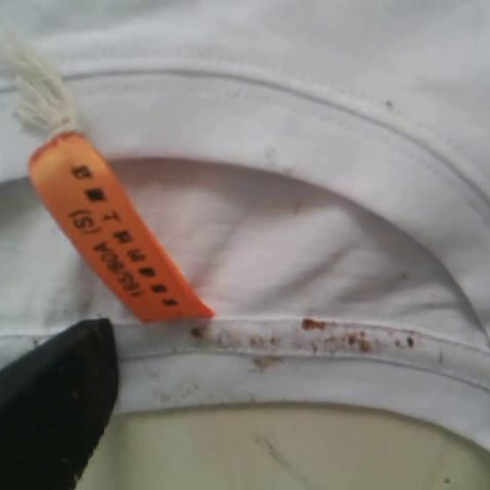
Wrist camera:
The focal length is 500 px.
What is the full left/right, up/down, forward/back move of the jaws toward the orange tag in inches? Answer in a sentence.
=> The fingertips need to go 1.6 in to the left, 1.4 in up and 0.2 in back.
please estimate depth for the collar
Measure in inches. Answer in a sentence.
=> The collar sits about 4.9 in away.
